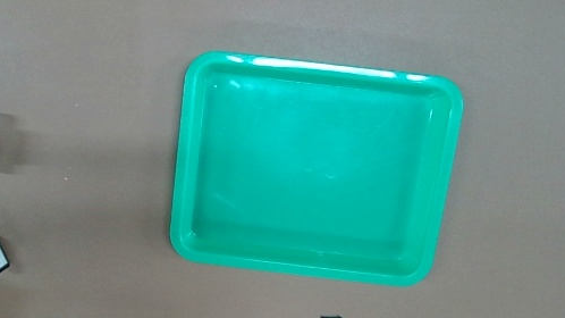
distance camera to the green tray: 22.1 in
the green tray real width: 13.0 in
